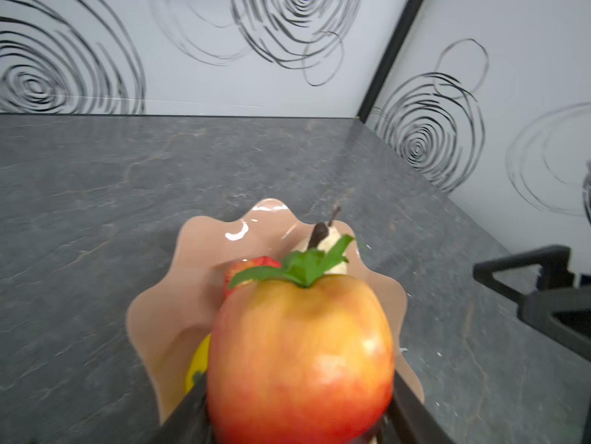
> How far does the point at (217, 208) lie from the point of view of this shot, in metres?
It's roughly 0.363 metres from the lens.
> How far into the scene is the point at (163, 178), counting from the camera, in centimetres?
About 37.3 centimetres.
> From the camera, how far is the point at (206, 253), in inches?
Estimated at 10.2 inches.
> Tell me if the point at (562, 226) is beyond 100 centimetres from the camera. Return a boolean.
False
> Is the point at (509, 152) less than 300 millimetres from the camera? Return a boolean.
False
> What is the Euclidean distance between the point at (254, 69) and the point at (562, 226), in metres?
They're about 0.715 metres apart.
